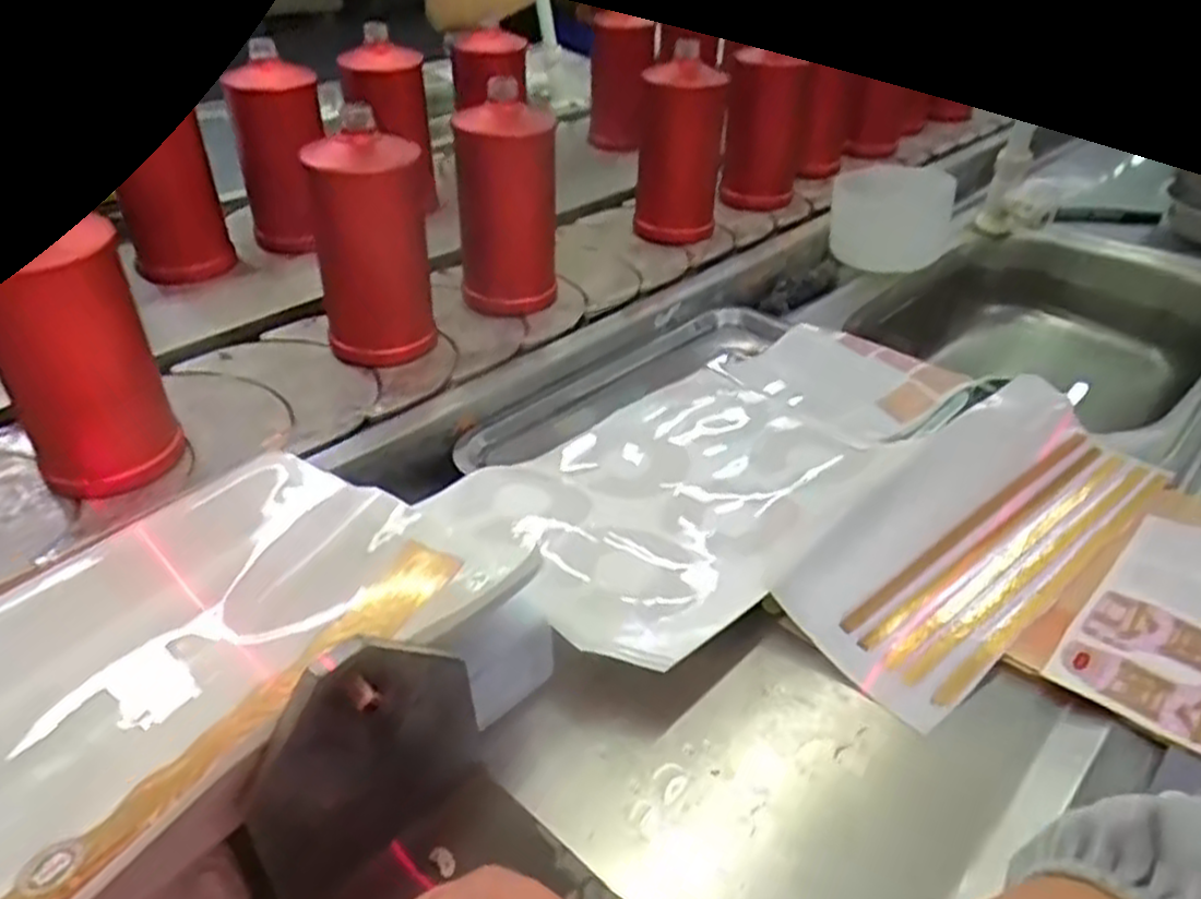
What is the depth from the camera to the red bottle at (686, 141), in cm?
90.7
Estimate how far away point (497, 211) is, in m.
0.70
